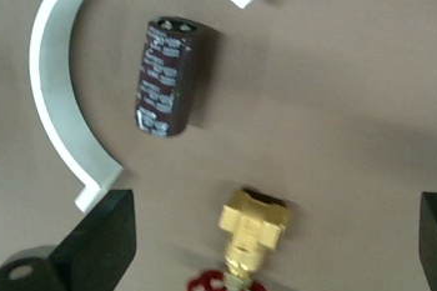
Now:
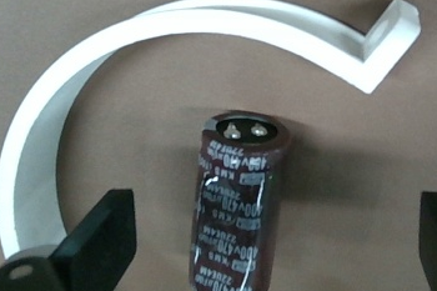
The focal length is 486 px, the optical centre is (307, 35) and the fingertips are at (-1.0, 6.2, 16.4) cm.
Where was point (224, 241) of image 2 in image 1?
[153, 91]
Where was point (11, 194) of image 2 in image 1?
[38, 48]
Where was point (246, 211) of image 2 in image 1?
[166, 72]
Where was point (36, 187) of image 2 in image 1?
[54, 47]
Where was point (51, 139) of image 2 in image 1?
[67, 21]
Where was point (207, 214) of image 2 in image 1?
[145, 72]
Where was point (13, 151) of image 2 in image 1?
[40, 21]
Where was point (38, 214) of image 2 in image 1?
[53, 63]
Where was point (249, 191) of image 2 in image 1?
[168, 60]
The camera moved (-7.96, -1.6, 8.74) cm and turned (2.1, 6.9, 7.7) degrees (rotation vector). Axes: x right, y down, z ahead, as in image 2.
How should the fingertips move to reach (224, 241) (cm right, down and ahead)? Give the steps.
Same point in image 1: (153, 91)
Lens distortion: small
Corrected for the turn = (153, 91) rotated by (-2.1, -6.9, -7.7) degrees = (96, 137)
Shift in x = 96 - 224 = -128 px
Pixels from centre = 96 - 307 = -211 px
Depth = (focal length * move right - pixels from centre * move ahead) / shift = (486 * (-7.96) - (-211) * 8.74) / (-128) = (-3868.56 - (-1844.14)) / (-128) = -2024.42 / (-128) = 15.8 cm
Right of the camera = (x - centre x) * depth / focal length = (224 - 307) * 15.8 / 486 = -2.7 cm
Down from the camera = (y - centre y) * depth / focal length = (241 - 35) * 15.8 / 486 = 6.7 cm
Offset = (right, down, depth) - fingertips = (-2.7, 6.7, 15.8) - (-1.0, 6.2, 16.4) = (-1.7, 0.5, -0.6) cm
Would the fingertips close on that exact spot? yes
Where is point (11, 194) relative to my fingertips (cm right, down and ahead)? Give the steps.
Same point in image 1: (38, 48)
Lens distortion: small
Corrected for the turn = (38, 48) rotated by (-2.1, -6.9, -7.7) degrees = (-39, 111)
Shift in y = 111 - 194 = -83 px
Pixels from centre = 111 - 35 = 76 px
Depth = (focal length * move down - pixels from centre * move ahead) / shift = (486 * (-1.6) - 76 * 8.74) / (-83) = (-777.6 - 664.24) / (-83) = -1441.84 / (-83) = 17.4 cm
Right of the camera ≈ -10.8 cm
Down from the camera ≈ 5.7 cm
Offset = (right, down, depth) - fingertips = (-10.8, 5.7, 17.4) - (-1.0, 6.2, 16.4) = (-9.8, -0.5, 1.0) cm
Would the fingertips close on that exact spot? no
